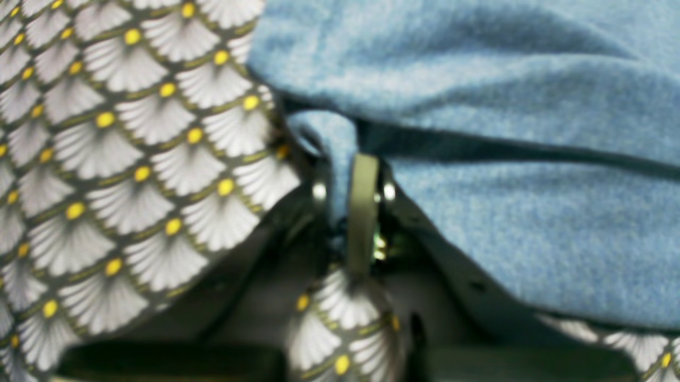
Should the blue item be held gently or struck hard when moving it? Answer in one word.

Gently

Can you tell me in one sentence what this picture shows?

A dark gripper is closed around the edge of a folded piece of light blue fabric lying on a surface with a white, black and yellow fan pattern.

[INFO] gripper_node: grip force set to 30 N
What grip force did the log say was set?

30 N

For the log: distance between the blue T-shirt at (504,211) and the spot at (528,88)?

45 mm.

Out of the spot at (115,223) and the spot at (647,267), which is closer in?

The spot at (647,267).

